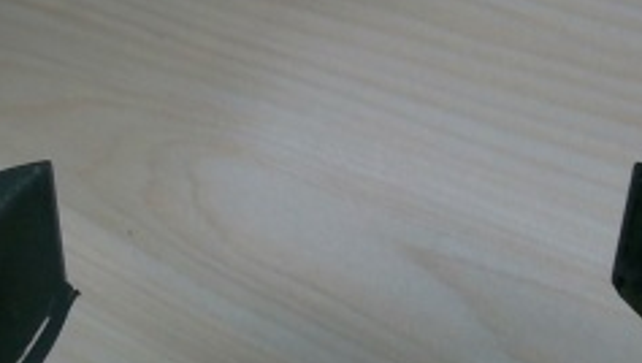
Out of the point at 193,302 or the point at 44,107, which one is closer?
the point at 193,302

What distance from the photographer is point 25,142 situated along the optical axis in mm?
182

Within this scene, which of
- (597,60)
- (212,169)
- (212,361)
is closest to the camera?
(212,361)

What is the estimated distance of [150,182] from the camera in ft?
0.580

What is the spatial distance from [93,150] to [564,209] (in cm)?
14.4

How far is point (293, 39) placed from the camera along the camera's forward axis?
0.669ft

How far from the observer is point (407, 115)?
0.190m

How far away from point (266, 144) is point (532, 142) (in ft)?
0.272

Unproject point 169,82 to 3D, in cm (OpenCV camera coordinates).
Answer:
(-5.1, -3.3, 19.4)

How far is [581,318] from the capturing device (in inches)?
6.40

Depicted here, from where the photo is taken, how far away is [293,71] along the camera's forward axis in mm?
197

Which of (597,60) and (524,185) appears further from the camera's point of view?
(597,60)

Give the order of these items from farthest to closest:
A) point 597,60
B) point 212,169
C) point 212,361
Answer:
1. point 597,60
2. point 212,169
3. point 212,361

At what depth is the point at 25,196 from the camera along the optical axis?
0.073 metres

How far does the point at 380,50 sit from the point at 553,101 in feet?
0.193

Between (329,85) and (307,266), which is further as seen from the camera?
(329,85)

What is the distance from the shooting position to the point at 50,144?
0.597 ft

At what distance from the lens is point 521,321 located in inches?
6.37

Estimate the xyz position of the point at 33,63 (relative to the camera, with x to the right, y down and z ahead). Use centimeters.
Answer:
(-10.0, -4.1, 19.6)

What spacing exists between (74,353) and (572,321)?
0.132 metres

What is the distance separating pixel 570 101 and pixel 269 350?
0.124 m

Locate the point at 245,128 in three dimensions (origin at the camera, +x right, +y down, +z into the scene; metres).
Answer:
(-0.025, -0.017, 0.187)

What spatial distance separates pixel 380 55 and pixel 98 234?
108mm
